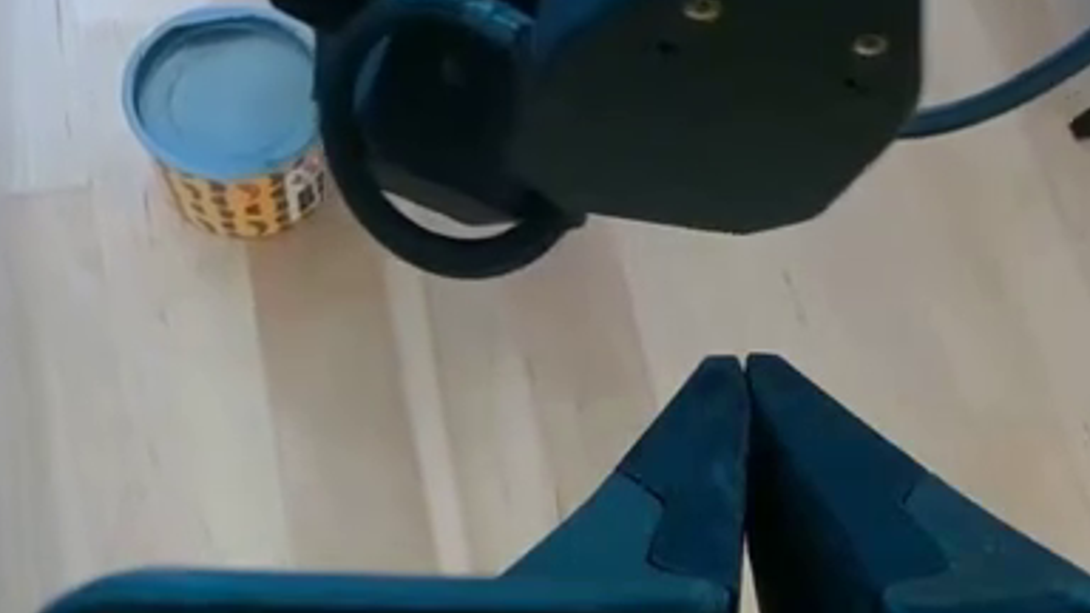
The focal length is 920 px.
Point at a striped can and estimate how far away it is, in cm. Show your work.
Location: (222, 112)
Edges: (211, 11), (235, 236)
Span in the image = √((235 - 211)² + (236 - 11)²) = 226 px
True span ≈ 8.0 cm
Depth = focal length · true span / span in the image = 920 · 8.0 / 226 = 32.6 cm
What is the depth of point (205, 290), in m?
0.333
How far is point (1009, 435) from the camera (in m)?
0.413
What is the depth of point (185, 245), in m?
0.336
